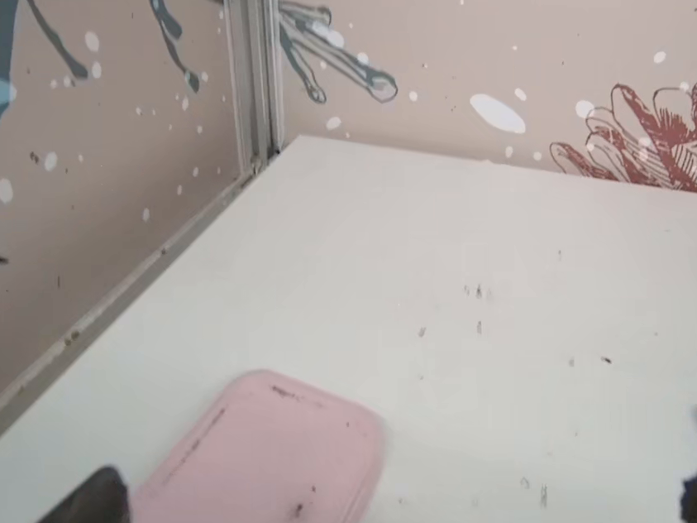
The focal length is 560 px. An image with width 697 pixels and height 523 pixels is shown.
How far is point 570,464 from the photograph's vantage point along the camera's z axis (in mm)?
303

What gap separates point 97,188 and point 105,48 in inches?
4.06

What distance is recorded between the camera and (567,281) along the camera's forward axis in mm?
425

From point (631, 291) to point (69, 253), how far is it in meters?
0.43

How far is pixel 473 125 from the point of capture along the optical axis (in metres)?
0.59

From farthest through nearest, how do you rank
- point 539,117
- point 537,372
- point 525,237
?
point 539,117 > point 525,237 > point 537,372

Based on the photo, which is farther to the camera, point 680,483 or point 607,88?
point 607,88

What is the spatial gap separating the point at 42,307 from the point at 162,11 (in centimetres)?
24.6

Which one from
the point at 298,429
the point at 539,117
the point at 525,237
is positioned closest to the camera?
the point at 298,429

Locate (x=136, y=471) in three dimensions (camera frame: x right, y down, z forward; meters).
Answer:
(-0.105, 0.096, 0.313)

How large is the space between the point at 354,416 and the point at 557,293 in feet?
0.66

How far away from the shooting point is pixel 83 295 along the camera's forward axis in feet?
1.55

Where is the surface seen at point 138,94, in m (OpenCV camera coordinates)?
(-0.177, -0.136, 0.483)

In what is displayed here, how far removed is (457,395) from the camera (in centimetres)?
34.4

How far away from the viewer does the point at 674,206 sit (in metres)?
0.51

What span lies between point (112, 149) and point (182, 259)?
105 millimetres

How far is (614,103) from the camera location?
1.747 feet

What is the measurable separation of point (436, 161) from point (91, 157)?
0.33 metres

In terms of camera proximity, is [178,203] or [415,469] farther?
[178,203]

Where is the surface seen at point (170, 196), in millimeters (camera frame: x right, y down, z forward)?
(-168, -62, 553)

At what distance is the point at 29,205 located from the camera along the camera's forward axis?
0.41 m

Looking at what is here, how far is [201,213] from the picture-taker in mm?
603
